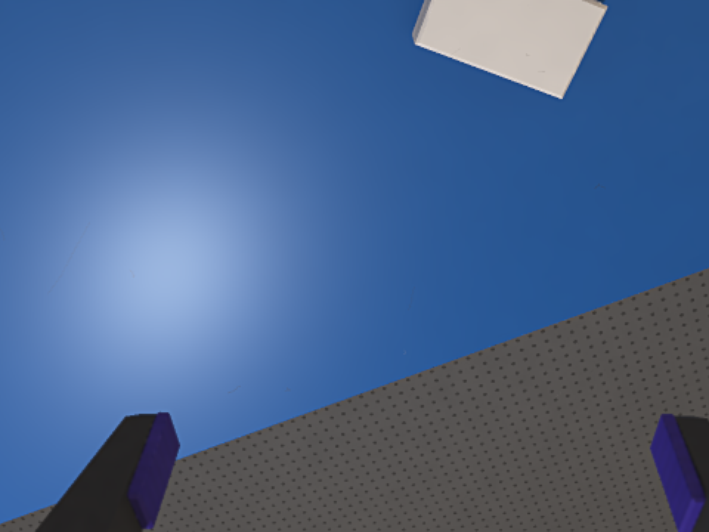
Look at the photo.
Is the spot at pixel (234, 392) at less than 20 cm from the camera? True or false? False.
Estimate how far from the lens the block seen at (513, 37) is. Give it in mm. 270 mm.
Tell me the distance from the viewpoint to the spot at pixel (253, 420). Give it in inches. 15.7 in.
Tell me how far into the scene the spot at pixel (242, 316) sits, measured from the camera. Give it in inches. 14.3 in.
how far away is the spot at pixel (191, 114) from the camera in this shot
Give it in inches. 12.1 in.
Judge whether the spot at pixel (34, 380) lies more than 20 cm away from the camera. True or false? True.
